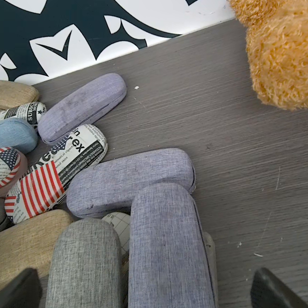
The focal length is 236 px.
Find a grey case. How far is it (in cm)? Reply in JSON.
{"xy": [83, 278], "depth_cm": 18.7}
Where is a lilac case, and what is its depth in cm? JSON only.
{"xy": [167, 259], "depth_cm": 18.3}
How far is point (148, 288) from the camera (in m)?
0.172
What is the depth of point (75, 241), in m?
0.202
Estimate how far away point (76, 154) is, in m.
0.320
